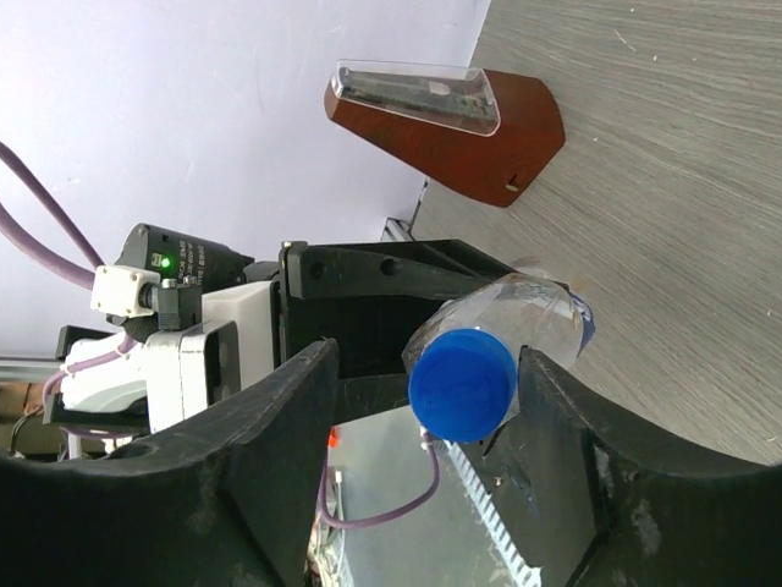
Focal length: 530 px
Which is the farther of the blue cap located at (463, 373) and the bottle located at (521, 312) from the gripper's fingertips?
The bottle.

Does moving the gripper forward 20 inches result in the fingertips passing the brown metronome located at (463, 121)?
Yes.

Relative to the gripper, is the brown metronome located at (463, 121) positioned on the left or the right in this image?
Right.

